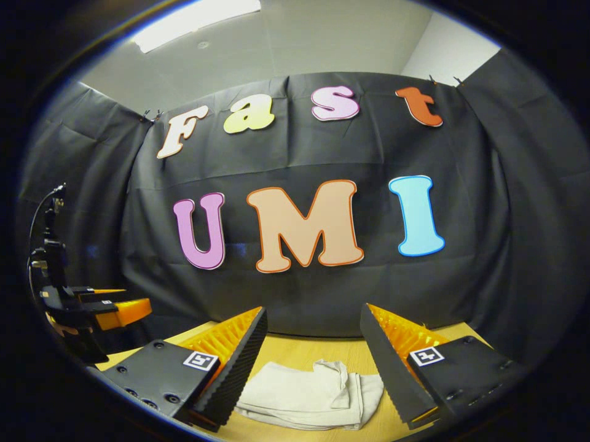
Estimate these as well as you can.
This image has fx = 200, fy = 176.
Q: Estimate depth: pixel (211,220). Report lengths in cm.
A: 69.7
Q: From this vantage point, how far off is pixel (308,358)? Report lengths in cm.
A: 50.5
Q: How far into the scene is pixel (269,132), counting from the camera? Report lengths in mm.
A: 668
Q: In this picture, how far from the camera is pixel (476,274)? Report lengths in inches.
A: 16.8
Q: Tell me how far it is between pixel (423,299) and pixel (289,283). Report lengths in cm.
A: 44.8
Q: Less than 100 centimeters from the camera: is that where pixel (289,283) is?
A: Yes
